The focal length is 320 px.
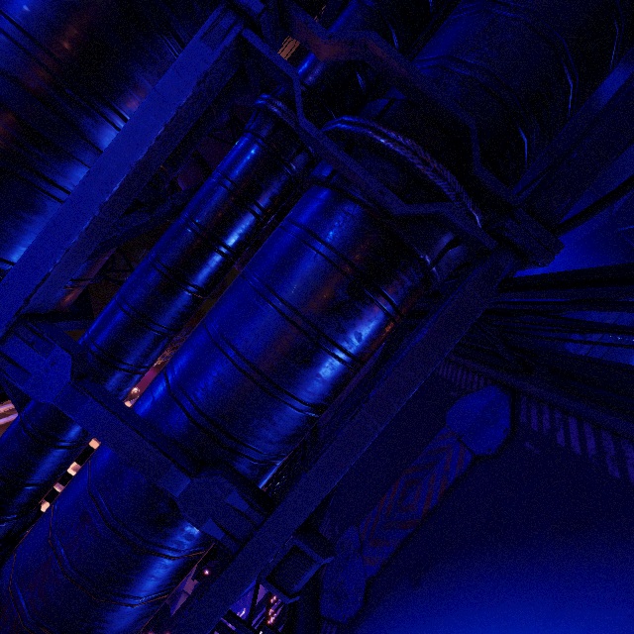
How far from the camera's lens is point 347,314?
223cm

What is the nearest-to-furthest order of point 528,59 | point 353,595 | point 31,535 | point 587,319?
point 528,59 → point 31,535 → point 353,595 → point 587,319

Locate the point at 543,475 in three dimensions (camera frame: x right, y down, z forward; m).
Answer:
(1.75, 1.23, 2.45)

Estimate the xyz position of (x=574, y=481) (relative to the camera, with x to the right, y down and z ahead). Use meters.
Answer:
(1.81, 1.16, 2.23)

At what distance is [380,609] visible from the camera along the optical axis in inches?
112

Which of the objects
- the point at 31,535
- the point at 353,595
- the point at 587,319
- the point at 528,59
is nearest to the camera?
the point at 528,59

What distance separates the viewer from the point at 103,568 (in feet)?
7.48

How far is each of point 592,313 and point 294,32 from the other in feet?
55.9

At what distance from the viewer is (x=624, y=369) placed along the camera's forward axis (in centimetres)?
175

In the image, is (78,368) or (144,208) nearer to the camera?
(78,368)

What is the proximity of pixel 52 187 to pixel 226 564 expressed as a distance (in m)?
2.93

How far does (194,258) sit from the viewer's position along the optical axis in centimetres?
293

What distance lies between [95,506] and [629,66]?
2128 centimetres

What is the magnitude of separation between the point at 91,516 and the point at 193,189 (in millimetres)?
2949

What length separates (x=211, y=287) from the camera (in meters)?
3.21

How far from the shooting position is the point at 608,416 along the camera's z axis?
2213 mm

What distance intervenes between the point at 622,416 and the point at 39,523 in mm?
4459

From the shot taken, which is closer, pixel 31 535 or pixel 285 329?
pixel 285 329

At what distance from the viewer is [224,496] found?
6.57ft

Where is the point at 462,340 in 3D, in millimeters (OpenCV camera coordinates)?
(1803, 289, 3938)

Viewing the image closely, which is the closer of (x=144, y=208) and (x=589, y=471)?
(x=589, y=471)

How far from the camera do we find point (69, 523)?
2.37m

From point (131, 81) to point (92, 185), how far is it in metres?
1.05
